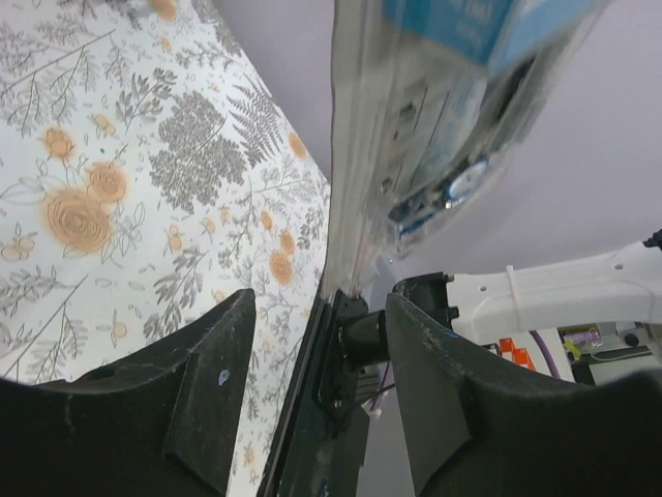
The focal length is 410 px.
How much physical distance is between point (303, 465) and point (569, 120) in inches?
22.13

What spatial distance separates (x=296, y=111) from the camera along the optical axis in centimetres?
60.1

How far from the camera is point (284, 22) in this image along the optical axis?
546 millimetres

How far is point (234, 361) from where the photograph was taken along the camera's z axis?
0.387ft

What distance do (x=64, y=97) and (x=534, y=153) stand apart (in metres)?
0.594

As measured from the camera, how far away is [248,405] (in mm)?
343

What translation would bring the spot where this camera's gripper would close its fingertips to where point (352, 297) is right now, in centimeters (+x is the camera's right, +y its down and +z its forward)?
(4.2, 4.4, 41.1)

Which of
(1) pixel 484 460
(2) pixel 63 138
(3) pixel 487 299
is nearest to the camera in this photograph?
(1) pixel 484 460

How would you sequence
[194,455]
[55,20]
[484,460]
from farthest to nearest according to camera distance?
[55,20], [194,455], [484,460]

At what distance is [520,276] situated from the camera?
16.04 inches

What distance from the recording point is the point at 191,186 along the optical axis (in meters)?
0.369

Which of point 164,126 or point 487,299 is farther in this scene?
point 487,299

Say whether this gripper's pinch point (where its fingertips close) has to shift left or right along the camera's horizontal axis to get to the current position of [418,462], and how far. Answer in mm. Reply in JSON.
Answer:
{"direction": "right", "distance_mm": 25}

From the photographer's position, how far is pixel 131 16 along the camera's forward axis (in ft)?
1.224

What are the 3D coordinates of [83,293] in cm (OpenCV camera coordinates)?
(-15.1, 2.6, 25.3)

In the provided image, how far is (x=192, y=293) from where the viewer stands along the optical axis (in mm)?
330

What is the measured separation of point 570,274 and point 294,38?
1.486 ft

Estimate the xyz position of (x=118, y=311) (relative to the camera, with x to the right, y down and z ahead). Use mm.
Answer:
(-137, 39, 270)

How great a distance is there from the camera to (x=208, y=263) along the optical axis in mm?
356

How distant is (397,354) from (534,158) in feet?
1.940

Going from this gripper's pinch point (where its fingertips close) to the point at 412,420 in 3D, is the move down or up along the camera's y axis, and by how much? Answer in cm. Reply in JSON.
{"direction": "down", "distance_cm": 2.6}

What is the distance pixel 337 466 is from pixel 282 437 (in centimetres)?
9.3

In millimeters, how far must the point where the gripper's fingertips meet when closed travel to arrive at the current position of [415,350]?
53

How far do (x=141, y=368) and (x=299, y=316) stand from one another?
0.374 metres

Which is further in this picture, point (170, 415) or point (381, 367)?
point (381, 367)

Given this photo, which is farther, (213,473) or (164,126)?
(164,126)

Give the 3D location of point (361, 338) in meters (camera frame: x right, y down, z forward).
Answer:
(0.045, 0.101, 0.477)
